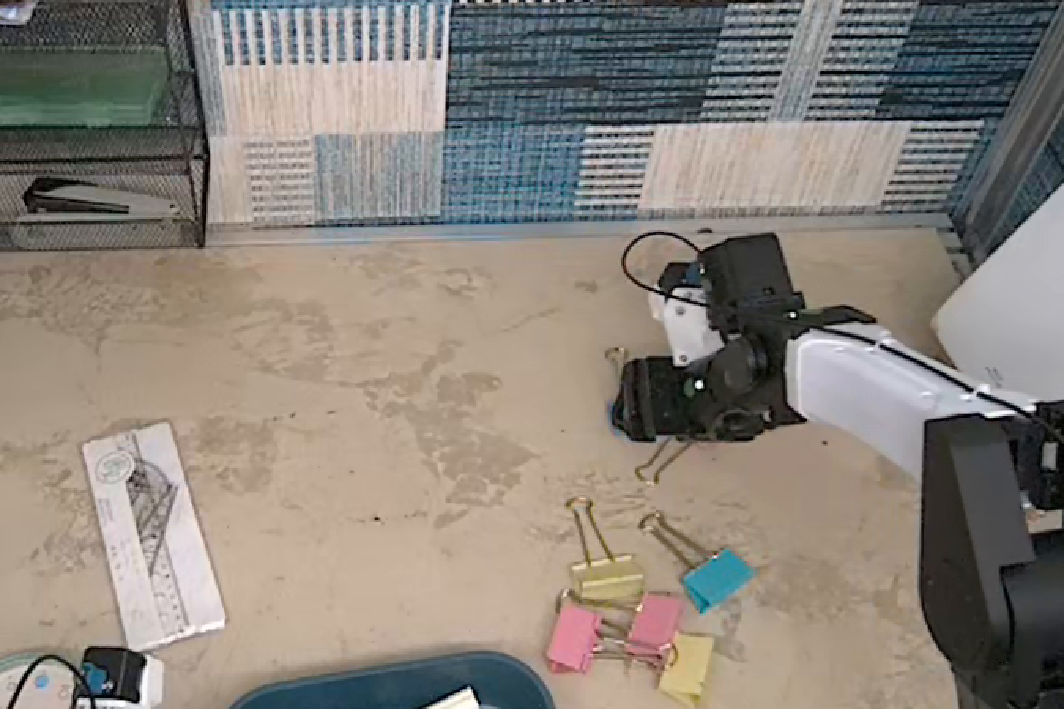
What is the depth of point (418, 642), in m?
0.952
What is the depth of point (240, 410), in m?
1.096
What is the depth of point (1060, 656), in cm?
58.1
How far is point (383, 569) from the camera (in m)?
0.993
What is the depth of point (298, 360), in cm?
113.3
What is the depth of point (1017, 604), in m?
0.571
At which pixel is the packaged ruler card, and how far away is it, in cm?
(167, 590), 97.2 cm
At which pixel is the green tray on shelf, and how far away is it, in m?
(93, 84), 1.079 m
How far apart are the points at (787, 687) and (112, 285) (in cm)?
71.7
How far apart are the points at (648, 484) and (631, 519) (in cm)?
4.4
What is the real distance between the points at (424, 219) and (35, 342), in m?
0.418
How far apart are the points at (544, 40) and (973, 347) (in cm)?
46.5
